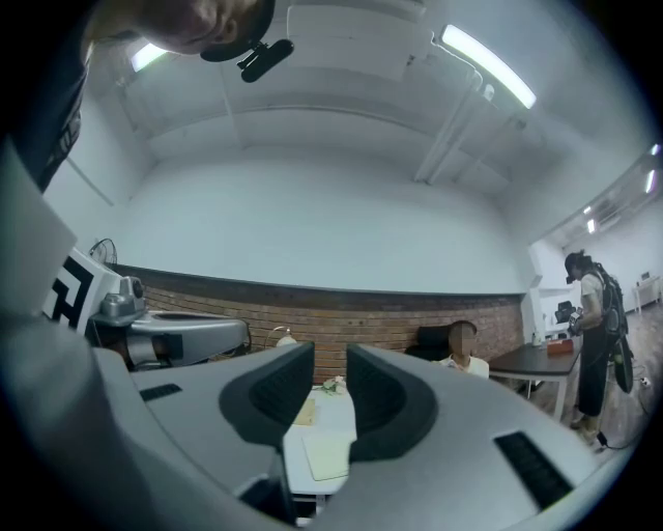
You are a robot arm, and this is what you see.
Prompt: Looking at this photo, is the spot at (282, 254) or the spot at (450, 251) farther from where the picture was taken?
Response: The spot at (450, 251).

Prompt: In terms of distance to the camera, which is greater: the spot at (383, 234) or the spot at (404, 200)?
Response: The spot at (404, 200).

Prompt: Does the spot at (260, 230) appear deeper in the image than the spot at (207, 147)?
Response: No.

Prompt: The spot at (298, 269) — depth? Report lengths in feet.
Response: Roughly 3.6 feet.

